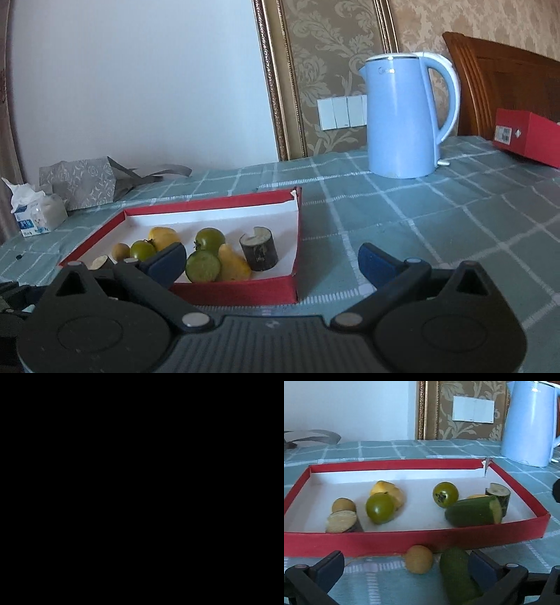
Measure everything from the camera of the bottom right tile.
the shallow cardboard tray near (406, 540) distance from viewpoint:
20.1 cm
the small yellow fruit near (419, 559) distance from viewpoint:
18.7 cm
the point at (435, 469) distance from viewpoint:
38.3 cm
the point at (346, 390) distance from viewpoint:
68.2 cm
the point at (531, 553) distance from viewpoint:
22.6 cm
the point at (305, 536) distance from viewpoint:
18.0 cm
